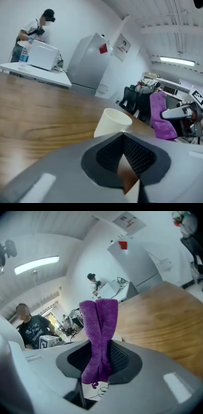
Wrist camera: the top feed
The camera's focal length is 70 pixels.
Depth reading at the mug at (112, 122)? -> about 15.9 cm
Quick one: depth of the spot at pixel (110, 46)? -> about 114.0 cm
camera to the spot at pixel (159, 86) distance pls -> about 94.8 cm
At what distance from the camera does the spot at pixel (60, 52) appear? -> about 129.6 cm
Which of these is closer to the viewer: the spot at pixel (67, 67) or the spot at pixel (73, 86)? -> the spot at pixel (73, 86)
Can you tell me which is farther away, the spot at pixel (142, 101) or the spot at pixel (113, 88)? -> the spot at pixel (113, 88)
